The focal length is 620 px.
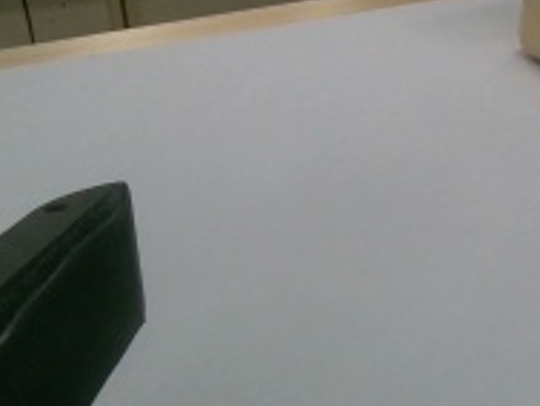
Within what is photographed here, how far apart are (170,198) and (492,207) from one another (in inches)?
5.95

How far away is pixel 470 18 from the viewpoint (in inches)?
19.08

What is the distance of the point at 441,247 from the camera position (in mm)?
261

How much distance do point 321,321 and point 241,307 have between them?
31 millimetres

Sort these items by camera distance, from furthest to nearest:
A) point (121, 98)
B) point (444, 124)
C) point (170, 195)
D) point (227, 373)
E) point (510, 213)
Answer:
point (121, 98) → point (444, 124) → point (170, 195) → point (510, 213) → point (227, 373)

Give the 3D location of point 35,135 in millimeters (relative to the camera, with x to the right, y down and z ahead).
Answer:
(-122, -36, 348)

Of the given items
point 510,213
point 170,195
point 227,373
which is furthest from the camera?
point 170,195

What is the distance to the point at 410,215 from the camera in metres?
0.279

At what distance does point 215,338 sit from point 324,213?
3.25 inches

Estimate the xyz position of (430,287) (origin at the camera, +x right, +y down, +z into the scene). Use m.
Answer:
(0.064, 0.034, 0.241)

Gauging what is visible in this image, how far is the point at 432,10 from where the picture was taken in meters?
0.503

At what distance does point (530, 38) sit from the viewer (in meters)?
0.404

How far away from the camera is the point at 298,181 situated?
30.6cm

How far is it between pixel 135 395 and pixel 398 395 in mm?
84

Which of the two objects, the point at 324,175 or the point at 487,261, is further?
the point at 324,175

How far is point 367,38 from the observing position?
0.452m

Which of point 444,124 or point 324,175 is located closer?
point 324,175

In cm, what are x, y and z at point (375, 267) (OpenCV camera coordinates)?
(4.4, 2.6, 25.3)

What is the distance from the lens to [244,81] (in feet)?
1.305

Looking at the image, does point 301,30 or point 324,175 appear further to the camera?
point 301,30

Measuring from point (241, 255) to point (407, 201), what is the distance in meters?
0.083

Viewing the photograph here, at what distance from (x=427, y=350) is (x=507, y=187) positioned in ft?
0.377

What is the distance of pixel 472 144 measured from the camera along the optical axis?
32.8cm
